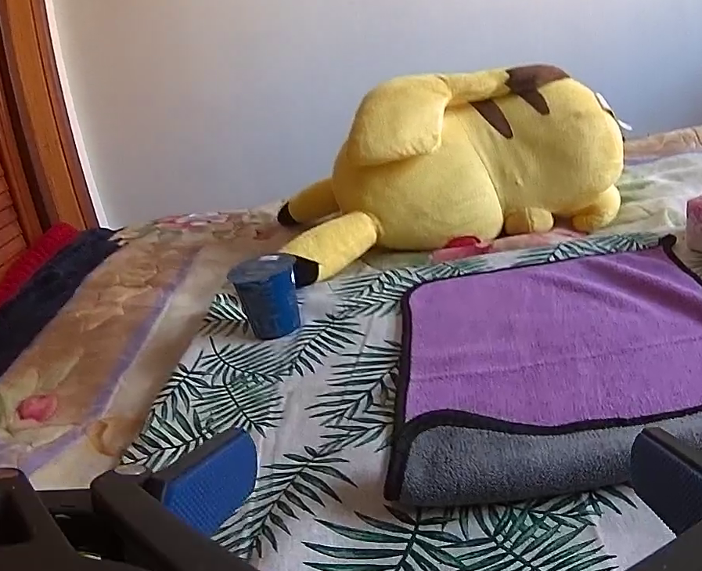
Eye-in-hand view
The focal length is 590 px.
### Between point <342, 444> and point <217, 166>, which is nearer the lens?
point <342, 444>

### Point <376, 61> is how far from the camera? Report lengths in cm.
163.5 centimetres

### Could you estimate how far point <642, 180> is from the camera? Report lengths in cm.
81.1 centimetres

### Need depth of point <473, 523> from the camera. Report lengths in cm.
29.6 centimetres

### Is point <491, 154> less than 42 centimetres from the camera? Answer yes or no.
no

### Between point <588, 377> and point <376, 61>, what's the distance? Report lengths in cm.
144.9 centimetres

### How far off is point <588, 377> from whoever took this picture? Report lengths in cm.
38.5 centimetres

